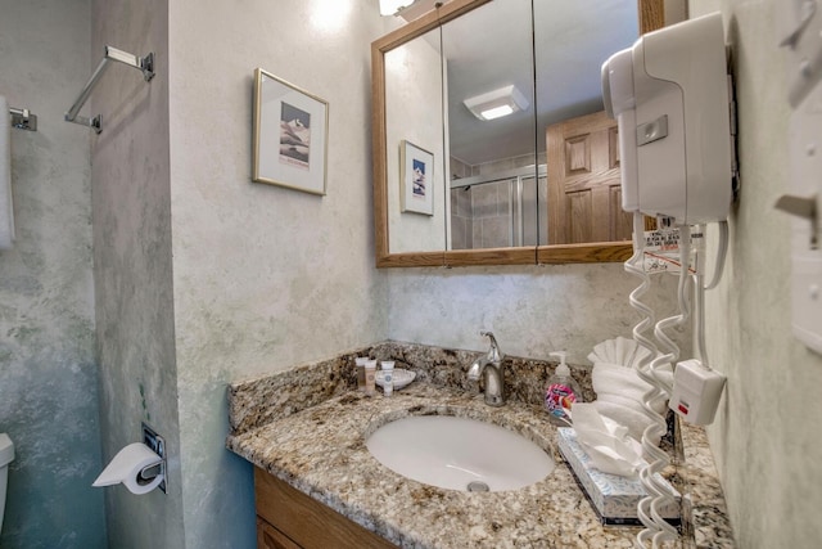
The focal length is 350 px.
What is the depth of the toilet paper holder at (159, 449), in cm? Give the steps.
Edge pixels: (142, 422), (165, 493)
Physical size: about 17.8 cm
Apparent size = sqrt((165 - 142)^2 + (493 - 422)^2) = 75 px
Distance = focal length * physical size / apparent size = 350 * 17.8 / 75 = 83.1 cm
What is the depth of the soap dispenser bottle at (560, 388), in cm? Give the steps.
Edge pixels: (563, 350), (563, 422)
Physical size: about 17.1 cm
Apparent size = 422 - 350 = 72 px
Distance = focal length * physical size / apparent size = 350 * 17.1 / 72 = 83.1 cm
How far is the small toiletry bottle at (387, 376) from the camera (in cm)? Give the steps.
Edge pixels: (387, 360), (387, 396)
Physical size: about 10.5 cm
Apparent size = 396 - 360 = 36 px
Distance = focal length * physical size / apparent size = 350 * 10.5 / 36 = 102.1 cm
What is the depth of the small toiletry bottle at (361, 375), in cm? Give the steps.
Edge pixels: (361, 356), (361, 390)
Physical size: about 10.5 cm
Apparent size = 390 - 356 = 34 px
Distance = focal length * physical size / apparent size = 350 * 10.5 / 34 = 108.1 cm
